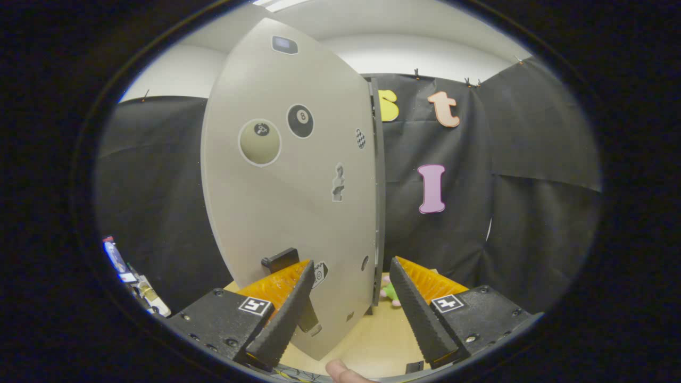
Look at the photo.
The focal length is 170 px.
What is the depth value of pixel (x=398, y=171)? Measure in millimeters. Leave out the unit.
929
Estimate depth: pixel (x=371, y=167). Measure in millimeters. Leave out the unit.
393
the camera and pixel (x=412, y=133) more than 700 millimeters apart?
yes
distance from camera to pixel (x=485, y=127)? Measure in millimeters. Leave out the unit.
745
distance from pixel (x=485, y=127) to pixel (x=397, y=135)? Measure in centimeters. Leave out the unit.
62.3
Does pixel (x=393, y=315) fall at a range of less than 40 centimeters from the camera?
no
